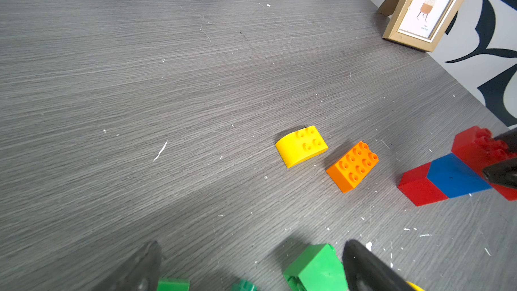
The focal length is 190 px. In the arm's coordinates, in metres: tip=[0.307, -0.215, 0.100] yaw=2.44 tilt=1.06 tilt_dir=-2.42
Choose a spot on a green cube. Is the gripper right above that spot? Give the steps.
Green cube: pixel (318, 275)
Going straight down, the gripper lands at: (222, 262)
Error right in the image ≈ 0.072 m
Error up in the image ≈ -0.009 m
Image right, in the arm's axes = (cos(yaw), sin(yaw)) = (cos(2.44), sin(2.44)) = (-0.764, 0.645)
Image up, in the arm's axes = (-sin(yaw), cos(yaw)) = (-0.645, -0.764)
Move = error right * image right + error up * image up = 0.072 * (-0.764, 0.645) + (-0.009) * (-0.645, -0.764) = (-0.049, 0.053) m
New position = tip + move = (0.307, -0.215) + (-0.049, 0.053) = (0.258, -0.162) m
Length of the move = sqrt((-0.049)^2 + 0.053^2) = 0.072 m
Lined up (within 0.02 m)? 0.072 >= 0.02, so no
